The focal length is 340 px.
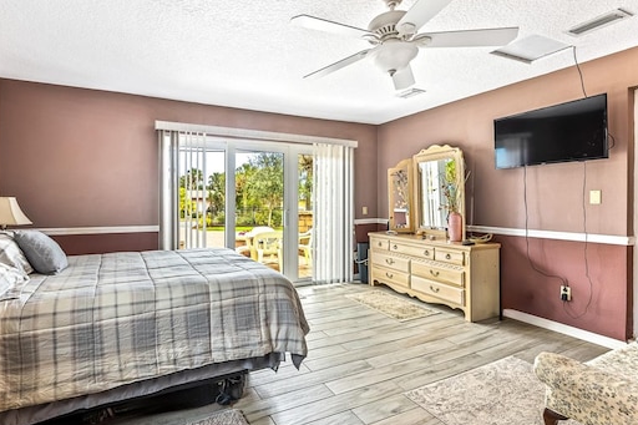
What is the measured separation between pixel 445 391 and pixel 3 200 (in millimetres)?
3884

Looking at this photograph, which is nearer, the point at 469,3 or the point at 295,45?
the point at 469,3

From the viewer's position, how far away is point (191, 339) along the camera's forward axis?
1.99 metres

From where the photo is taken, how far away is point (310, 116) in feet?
16.6

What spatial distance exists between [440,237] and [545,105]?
180 centimetres

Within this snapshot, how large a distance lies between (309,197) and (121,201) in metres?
2.59

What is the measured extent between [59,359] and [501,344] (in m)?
3.35

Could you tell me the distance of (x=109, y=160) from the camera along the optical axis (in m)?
3.72

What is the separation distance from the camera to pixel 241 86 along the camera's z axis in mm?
3634

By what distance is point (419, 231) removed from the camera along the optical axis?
16.1ft

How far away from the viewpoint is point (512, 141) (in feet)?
12.2

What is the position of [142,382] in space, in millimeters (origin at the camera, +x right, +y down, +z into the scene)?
(-1005, 956, 1908)

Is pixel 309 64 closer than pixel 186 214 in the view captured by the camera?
Yes

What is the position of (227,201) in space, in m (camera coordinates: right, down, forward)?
(-1.25, -0.16, 4.54)

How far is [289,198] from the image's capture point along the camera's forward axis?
5.09m

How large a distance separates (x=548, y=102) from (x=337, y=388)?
3.34m

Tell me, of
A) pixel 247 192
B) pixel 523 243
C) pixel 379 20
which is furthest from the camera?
pixel 247 192

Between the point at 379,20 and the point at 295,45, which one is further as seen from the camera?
the point at 295,45

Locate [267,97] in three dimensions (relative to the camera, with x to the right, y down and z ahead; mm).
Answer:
(-645, -1405, 4082)

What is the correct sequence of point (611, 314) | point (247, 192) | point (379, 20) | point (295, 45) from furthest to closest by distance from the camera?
point (247, 192) → point (611, 314) → point (295, 45) → point (379, 20)

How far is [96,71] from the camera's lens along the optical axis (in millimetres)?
3091

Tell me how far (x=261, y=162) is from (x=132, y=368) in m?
3.40

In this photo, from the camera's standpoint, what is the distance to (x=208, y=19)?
2.25 metres
